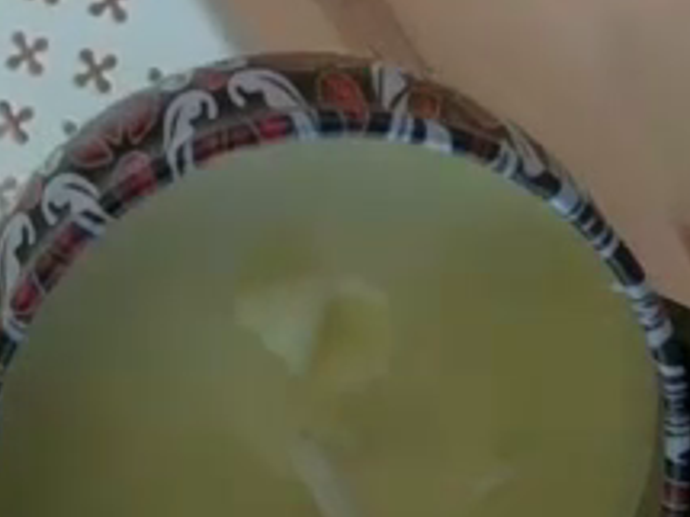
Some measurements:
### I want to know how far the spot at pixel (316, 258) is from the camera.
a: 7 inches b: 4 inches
b

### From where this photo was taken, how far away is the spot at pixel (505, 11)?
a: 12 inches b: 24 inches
a

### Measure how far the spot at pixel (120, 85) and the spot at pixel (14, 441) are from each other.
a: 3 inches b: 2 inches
a

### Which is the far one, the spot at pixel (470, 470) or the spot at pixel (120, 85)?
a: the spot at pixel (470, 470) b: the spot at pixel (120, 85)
b

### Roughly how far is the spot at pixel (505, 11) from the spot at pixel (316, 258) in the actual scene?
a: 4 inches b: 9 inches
b

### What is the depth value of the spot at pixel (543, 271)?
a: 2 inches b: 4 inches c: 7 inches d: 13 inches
b

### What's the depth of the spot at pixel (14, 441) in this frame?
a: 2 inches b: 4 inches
b

